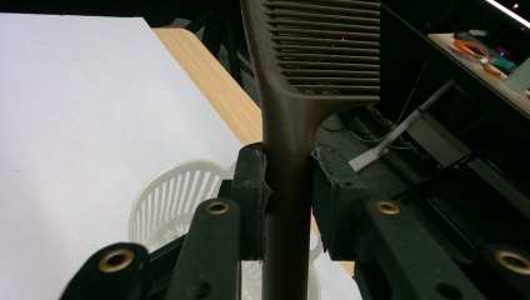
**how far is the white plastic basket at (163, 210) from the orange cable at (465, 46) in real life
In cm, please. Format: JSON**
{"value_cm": 119.2}

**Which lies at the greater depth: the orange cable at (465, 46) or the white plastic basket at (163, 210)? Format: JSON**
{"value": "orange cable"}

